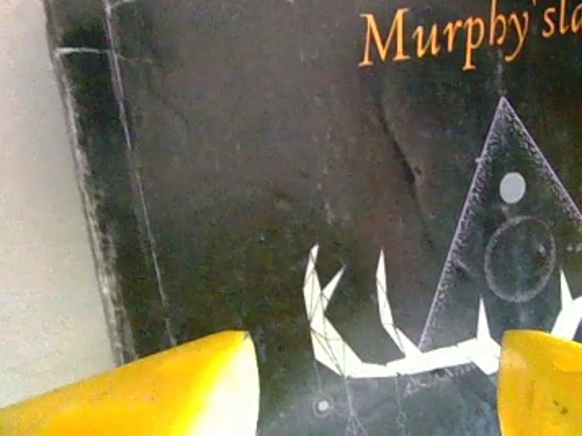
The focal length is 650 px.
[request] How far does the TCP still need to travel forward to reach the level of the cover located at column 399, row 61 in centimetres?
[reply] 3.9 cm
[request] Q: Based on the wrist camera image, which vertical direction must the end effector shift to point directly at the cover located at column 399, row 61?
[reply] Up
